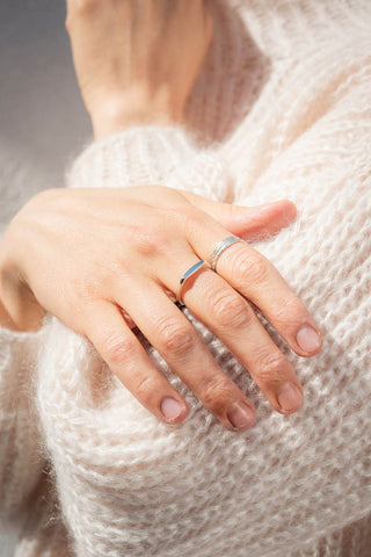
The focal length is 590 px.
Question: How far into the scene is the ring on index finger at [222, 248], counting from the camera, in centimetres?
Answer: 25.2

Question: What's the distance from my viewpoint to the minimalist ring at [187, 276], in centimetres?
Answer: 24.8

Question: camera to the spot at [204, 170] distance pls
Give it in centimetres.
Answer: 32.4

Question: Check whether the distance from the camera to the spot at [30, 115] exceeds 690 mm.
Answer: No.

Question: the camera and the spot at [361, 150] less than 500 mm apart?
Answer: Yes.

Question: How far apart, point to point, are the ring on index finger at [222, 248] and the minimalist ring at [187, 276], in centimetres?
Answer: 1.9

